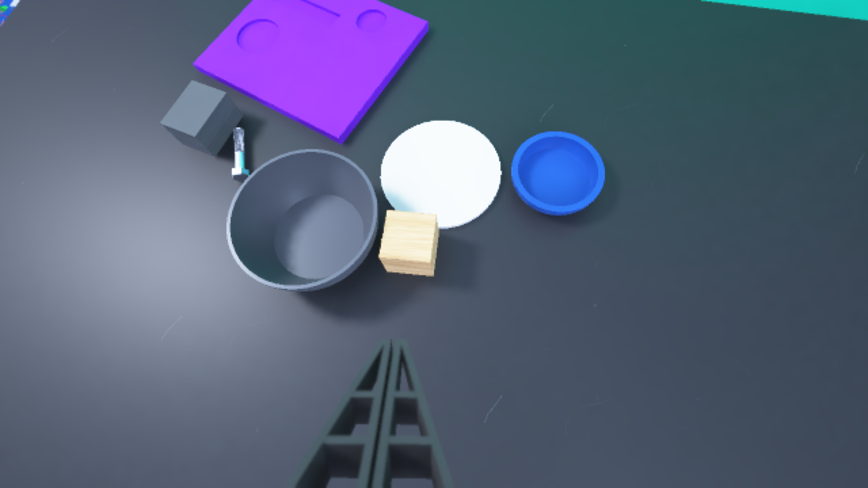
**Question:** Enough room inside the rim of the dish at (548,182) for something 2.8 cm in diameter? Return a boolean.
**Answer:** True

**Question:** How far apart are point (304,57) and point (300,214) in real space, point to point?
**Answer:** About 15.1 cm

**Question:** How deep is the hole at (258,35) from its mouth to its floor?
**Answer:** About 0.3 cm

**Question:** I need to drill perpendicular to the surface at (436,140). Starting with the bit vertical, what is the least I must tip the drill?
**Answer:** About 0 degrees

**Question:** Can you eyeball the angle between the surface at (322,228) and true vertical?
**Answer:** About 90 degrees

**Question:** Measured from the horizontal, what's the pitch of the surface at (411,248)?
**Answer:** About 0 degrees

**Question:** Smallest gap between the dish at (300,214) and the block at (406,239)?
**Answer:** About 0.5 cm

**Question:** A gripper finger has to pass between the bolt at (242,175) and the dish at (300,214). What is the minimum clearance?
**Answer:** About 3.5 cm

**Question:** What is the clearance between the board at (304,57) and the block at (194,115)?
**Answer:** About 1.8 cm

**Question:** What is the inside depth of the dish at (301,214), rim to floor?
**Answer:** About 3.8 cm

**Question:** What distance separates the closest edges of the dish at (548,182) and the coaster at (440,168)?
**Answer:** About 0.9 cm

